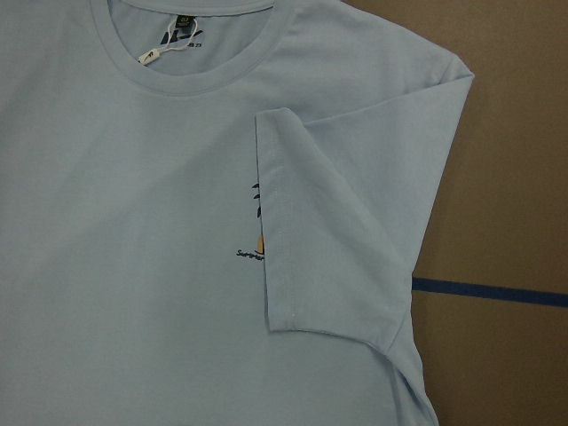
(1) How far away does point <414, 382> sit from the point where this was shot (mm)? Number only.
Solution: 309
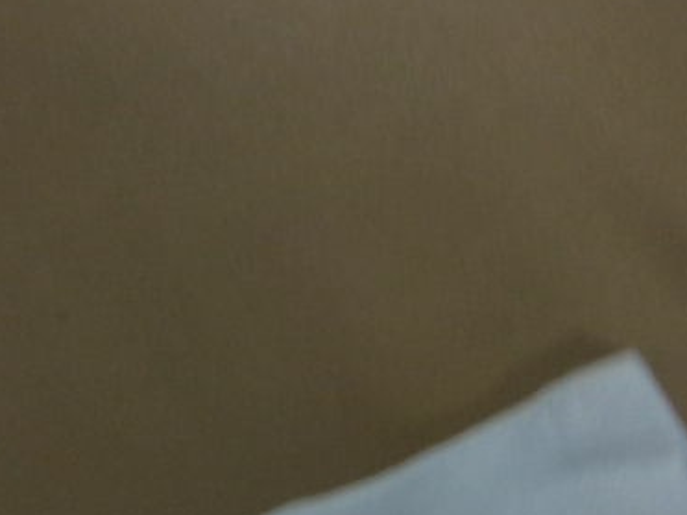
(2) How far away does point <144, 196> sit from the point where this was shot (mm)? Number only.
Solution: 209
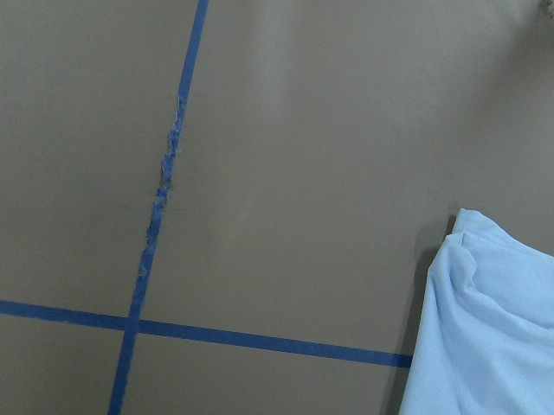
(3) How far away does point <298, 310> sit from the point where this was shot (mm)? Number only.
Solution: 327
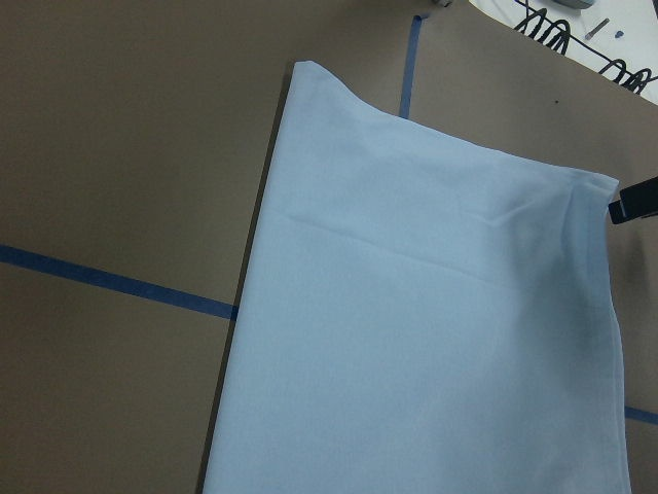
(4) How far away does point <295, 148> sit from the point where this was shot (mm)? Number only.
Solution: 380
